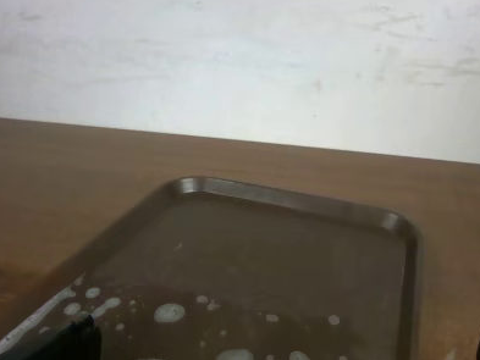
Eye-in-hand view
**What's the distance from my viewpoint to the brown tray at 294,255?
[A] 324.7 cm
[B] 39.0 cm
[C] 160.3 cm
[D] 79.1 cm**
[B]

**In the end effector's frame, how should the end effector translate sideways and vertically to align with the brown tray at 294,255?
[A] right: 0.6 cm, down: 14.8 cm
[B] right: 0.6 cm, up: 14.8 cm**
[A]

